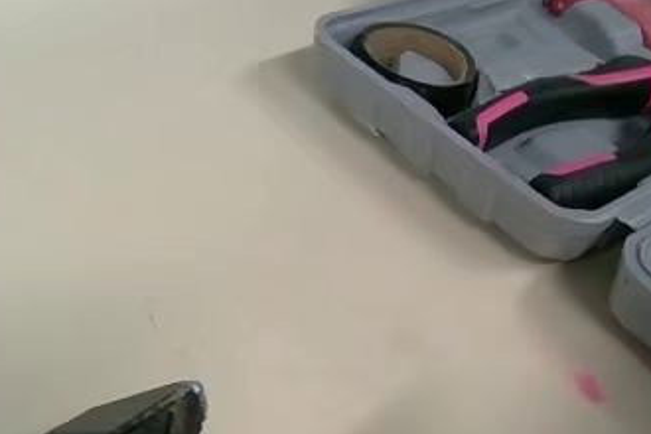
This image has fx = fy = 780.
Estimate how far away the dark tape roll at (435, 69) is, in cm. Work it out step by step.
Actual size ≈ 4.2 cm
Endpoints: (369, 26), (475, 95)
Apparent size = √((475 - 369)² + (95 - 26)²) = 126 px
Distance = focal length · actual size / apparent size = 780 · 4.2 / 126 = 26.0 cm
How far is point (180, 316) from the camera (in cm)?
17.6
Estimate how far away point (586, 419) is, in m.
0.180
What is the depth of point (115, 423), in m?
0.078
